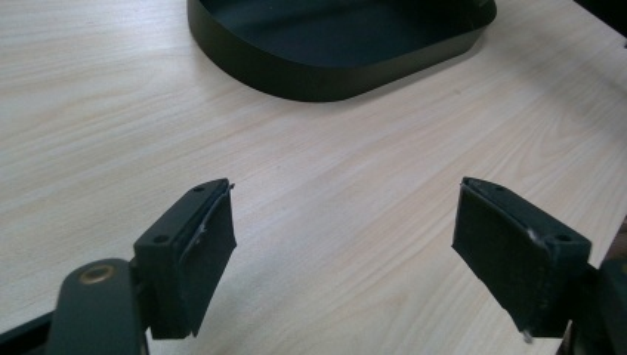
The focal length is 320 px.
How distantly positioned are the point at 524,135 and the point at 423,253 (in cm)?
15.8

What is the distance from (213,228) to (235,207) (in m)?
0.07

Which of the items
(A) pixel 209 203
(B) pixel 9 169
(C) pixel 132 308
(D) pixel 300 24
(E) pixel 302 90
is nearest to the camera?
(C) pixel 132 308

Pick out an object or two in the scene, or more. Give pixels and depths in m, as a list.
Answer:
- tray [311, 70]: 0.184 m

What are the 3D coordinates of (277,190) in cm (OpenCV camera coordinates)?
(-1.9, 0.6, 16.9)

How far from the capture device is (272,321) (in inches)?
5.34

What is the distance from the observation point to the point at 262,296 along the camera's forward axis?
140mm

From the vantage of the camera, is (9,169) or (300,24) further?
(300,24)

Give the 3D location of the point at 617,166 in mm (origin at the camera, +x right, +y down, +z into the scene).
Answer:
(258, -10, 271)

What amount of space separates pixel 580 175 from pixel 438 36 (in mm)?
167

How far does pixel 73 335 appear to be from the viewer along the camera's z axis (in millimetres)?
49

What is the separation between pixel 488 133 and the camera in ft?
0.80

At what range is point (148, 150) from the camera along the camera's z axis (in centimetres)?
16.0

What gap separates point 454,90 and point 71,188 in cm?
26.4

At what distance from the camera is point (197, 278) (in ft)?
0.24

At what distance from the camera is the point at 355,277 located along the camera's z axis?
6.13 inches

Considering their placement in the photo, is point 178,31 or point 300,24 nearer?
point 178,31

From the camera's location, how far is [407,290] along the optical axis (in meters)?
0.16
